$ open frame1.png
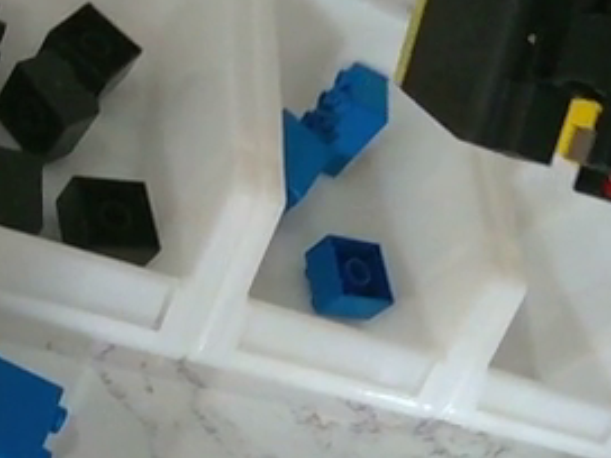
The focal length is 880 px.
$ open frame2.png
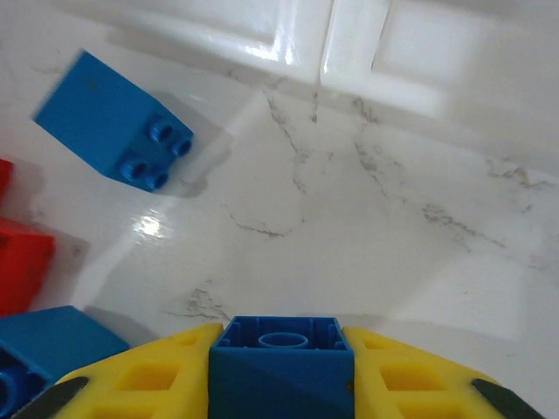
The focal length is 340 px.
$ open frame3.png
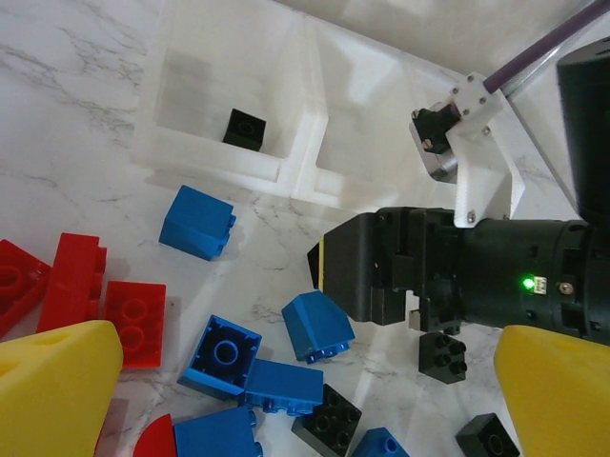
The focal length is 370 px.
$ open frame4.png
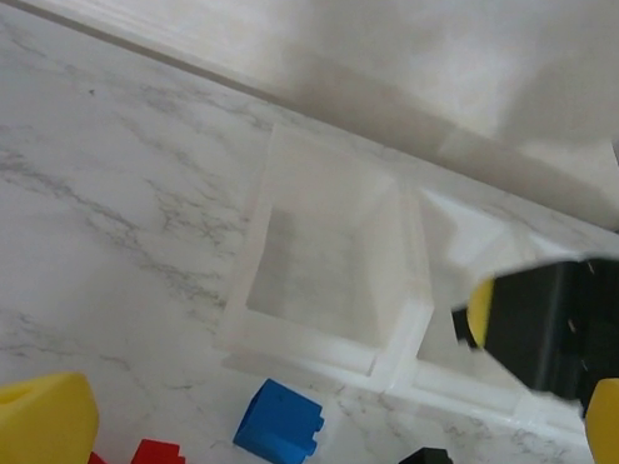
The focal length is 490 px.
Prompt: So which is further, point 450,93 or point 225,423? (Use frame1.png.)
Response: point 225,423

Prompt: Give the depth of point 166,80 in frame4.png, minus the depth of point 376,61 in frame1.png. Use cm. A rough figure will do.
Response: 7 cm

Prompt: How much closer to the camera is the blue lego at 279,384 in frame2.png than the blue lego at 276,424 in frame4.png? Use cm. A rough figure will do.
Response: 20 cm

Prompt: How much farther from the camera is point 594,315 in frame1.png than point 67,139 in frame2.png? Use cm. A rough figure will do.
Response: 35 cm

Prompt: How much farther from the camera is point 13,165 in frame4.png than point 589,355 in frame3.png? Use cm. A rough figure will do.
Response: 28 cm

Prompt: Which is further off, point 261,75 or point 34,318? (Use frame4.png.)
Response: point 261,75

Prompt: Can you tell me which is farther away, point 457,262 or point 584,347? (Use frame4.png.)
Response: point 457,262

